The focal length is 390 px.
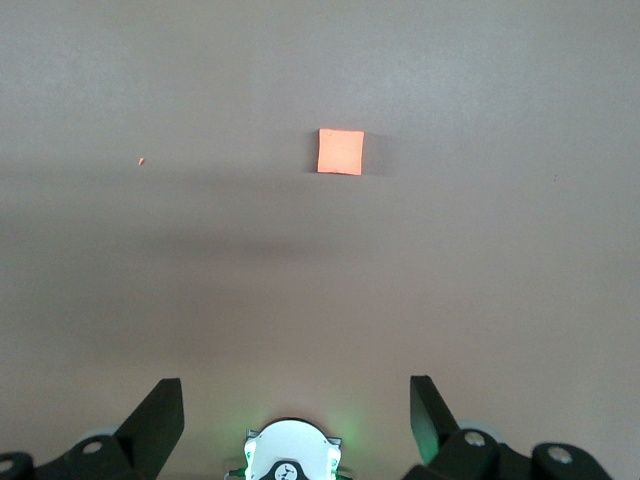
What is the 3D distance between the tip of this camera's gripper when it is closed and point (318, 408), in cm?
63.6

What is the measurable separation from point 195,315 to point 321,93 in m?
0.438

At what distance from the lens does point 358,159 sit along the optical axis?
1.776ft

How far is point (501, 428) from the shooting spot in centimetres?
73.4

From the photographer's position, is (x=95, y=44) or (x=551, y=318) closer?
(x=95, y=44)

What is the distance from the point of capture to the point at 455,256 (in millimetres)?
637

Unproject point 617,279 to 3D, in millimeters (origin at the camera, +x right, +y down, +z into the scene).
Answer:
(488, 63, 633)

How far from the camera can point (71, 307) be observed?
706 millimetres

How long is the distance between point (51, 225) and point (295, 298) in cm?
43.8

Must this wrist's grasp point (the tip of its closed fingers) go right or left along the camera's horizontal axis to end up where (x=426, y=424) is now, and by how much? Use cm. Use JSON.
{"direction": "right", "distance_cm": 4.4}

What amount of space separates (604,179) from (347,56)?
433 mm

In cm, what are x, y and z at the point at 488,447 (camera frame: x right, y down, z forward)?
(4.3, 5.4, 10.0)

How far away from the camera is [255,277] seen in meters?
0.667

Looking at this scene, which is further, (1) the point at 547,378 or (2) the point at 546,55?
(1) the point at 547,378

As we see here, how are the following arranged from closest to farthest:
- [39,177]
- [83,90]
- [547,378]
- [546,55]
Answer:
[546,55] < [83,90] < [39,177] < [547,378]

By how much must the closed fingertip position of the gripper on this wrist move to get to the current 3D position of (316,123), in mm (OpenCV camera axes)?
(2, -239, 423)

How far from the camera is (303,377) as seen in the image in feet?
2.375

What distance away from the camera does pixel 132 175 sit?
625mm

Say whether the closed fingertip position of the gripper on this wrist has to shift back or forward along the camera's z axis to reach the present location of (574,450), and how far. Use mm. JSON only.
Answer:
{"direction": "back", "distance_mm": 69}

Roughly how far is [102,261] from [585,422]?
0.932 meters

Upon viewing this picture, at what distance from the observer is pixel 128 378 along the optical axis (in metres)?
0.746

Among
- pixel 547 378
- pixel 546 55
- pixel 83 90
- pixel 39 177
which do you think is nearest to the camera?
pixel 546 55

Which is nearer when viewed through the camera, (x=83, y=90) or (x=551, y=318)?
(x=83, y=90)

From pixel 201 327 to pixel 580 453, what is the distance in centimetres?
68.0

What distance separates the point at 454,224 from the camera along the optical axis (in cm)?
62.1

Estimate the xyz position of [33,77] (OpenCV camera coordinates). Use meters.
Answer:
(-0.442, -0.251, 0.587)

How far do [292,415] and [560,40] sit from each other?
30.09 inches
